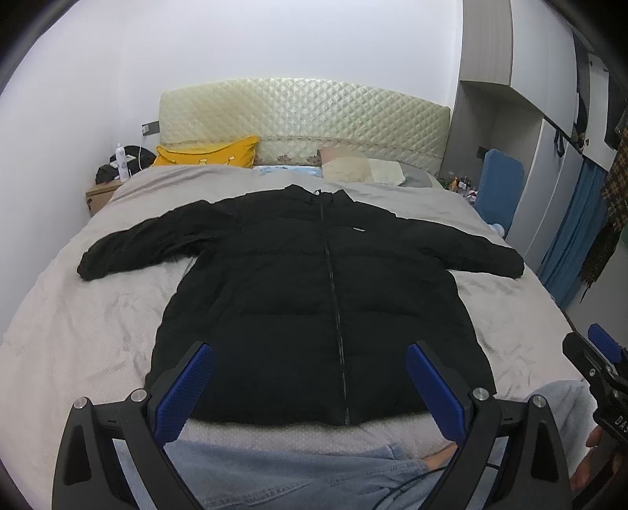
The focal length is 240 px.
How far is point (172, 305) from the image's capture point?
1.187 feet

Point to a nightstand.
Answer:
(100, 195)

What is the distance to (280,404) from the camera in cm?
26.6

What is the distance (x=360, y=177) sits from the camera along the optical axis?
3.393 ft

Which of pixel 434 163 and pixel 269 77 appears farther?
pixel 434 163

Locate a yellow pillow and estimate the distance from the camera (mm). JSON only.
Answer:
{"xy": [207, 155], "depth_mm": 1072}

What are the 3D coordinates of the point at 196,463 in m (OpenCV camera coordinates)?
(-0.129, 0.211, 0.183)

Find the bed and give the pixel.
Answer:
(79, 334)

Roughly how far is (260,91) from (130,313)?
1230 millimetres

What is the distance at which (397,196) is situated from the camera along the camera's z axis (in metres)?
0.91

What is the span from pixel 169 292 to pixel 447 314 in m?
0.56

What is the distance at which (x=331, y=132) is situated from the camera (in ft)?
3.83

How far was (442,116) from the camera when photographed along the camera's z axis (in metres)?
1.07

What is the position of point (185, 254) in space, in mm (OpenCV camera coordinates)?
(-312, -47, 537)

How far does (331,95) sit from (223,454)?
1.45 metres

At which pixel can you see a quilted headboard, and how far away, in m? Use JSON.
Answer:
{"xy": [302, 114], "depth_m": 1.106}

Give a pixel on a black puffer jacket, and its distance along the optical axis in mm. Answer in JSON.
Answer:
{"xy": [314, 283], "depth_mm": 436}

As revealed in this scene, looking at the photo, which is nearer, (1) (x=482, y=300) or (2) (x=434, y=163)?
(1) (x=482, y=300)

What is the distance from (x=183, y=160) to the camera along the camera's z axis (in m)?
1.04

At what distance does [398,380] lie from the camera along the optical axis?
0.935 ft

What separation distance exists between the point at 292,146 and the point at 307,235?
2.978 feet

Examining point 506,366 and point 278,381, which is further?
point 506,366
